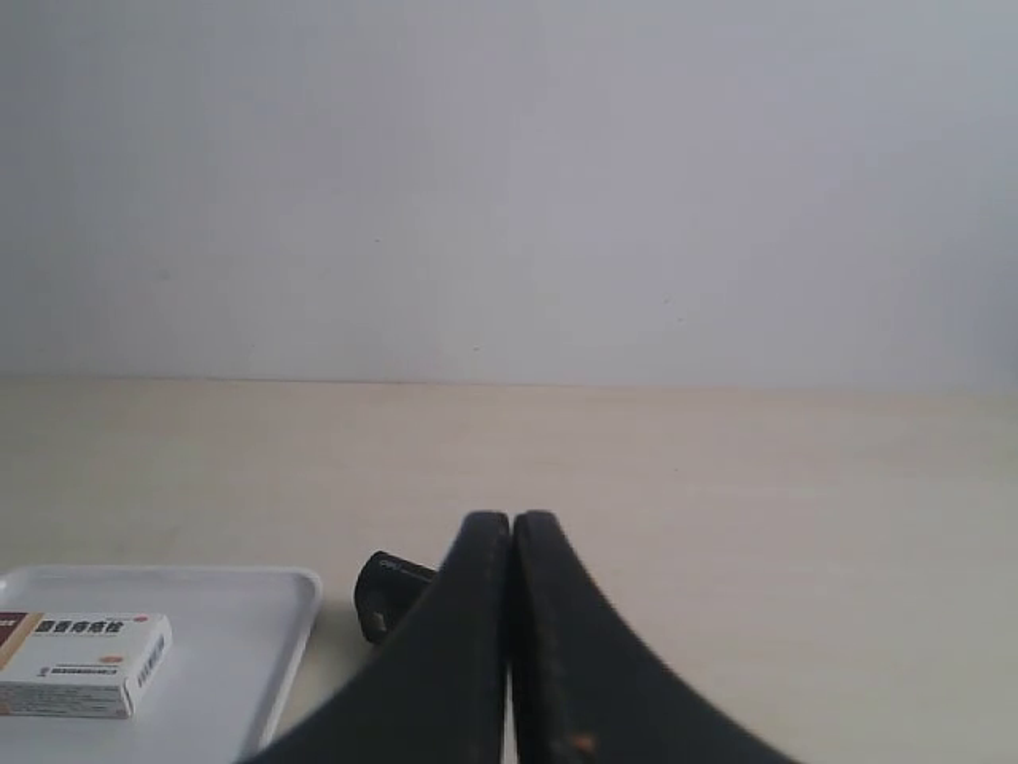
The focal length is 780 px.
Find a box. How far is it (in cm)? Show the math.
Position in the image: (69, 664)
Edges: (85, 613), (85, 717)
Size in pixels = 717 - 613 = 104 px
Actual size ≈ 6.5 cm
Distance from the camera = focal length * actual size / size in pixels = 780 * 6.5 / 104 = 48.8 cm
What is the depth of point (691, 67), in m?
0.672
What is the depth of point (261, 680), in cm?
51.6
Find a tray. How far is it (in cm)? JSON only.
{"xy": [242, 621], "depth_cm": 56.1}
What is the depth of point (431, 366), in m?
0.844
